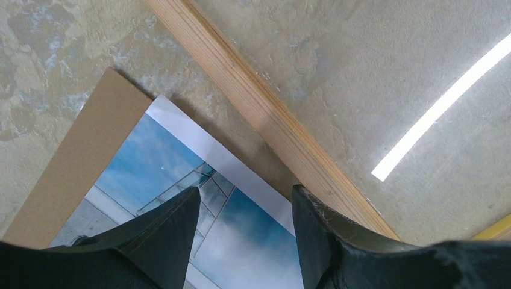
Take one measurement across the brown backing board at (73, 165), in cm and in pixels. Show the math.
Actual span ~ 3.2 cm
Edges: (55, 153), (95, 180)
Span in the image = sqrt((95 - 55)**2 + (180 - 153)**2) = 48 px
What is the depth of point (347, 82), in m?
0.14
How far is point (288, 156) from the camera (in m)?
0.14
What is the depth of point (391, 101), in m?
0.14
